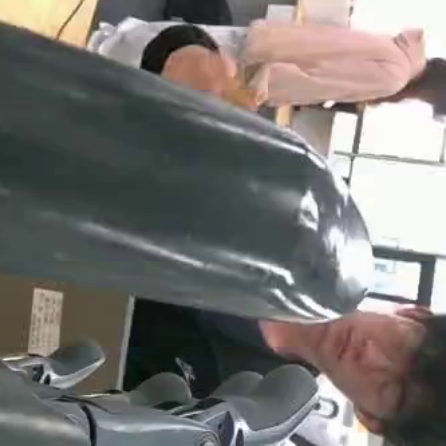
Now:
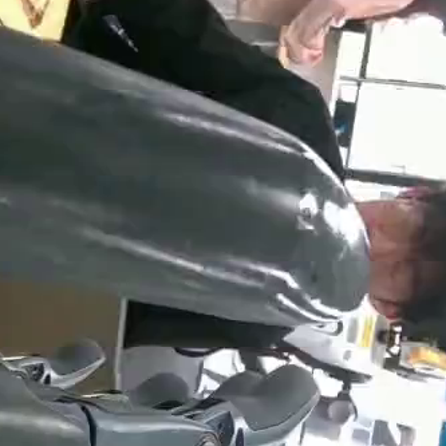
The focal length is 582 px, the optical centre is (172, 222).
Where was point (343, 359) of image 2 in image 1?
[340, 444]
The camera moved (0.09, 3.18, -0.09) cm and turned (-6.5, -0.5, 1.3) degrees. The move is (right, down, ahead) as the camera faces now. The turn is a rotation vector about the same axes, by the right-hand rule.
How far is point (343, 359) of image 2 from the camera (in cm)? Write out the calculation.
In image 1: (340, 444)
Lens distortion: small
With the camera's turn undone = (340, 444) rotated by (6.5, 0.5, -1.3) degrees = (344, 368)
Disparity in y = 368 - 359 = 9 px, too small to triangulate
Depth by eye ≈ 186.0 cm
